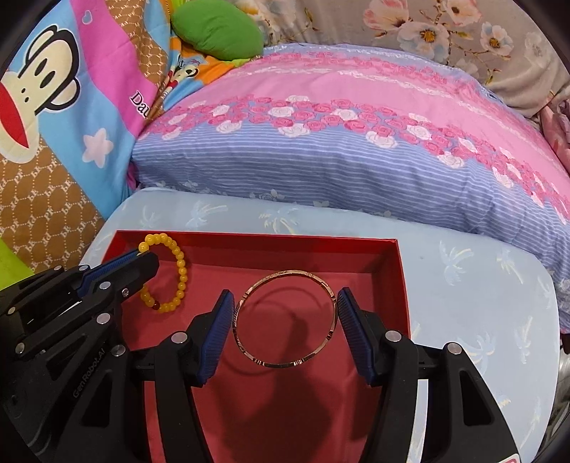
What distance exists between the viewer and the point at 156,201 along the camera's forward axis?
10.10 inches

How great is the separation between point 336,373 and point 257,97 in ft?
1.294

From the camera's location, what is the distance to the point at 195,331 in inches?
3.21

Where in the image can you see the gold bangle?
(285, 318)

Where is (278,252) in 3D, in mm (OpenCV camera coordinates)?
(-5, 9, 158)

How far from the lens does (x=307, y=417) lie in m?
0.115

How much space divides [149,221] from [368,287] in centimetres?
25.4

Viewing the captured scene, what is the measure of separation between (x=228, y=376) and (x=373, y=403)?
0.107m

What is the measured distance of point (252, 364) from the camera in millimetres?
141

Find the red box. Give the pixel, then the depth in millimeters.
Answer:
(399, 270), 128 millimeters

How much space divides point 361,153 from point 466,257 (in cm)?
15.7

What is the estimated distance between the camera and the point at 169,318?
0.164 metres

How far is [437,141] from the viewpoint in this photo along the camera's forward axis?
0.726ft

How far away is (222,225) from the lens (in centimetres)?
21.8

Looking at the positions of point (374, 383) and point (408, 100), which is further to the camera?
point (408, 100)

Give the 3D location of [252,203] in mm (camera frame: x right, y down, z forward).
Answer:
(-36, -39, 233)

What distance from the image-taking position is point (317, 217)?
0.694ft

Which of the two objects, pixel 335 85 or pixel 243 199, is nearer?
pixel 243 199

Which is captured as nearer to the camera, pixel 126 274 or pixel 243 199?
pixel 126 274
